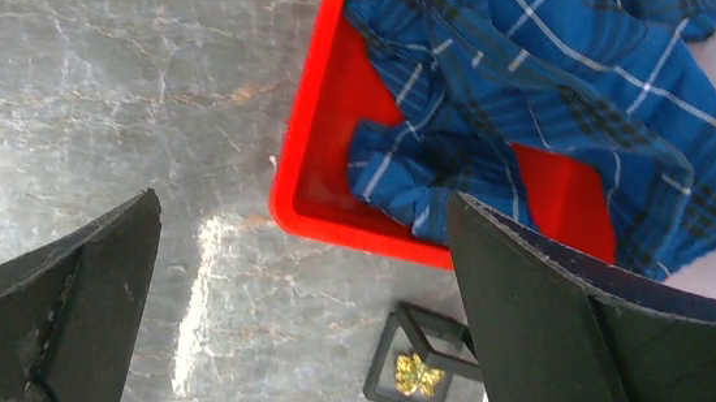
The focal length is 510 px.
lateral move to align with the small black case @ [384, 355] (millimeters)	right: 64
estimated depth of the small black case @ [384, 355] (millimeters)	412
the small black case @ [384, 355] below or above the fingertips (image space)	below
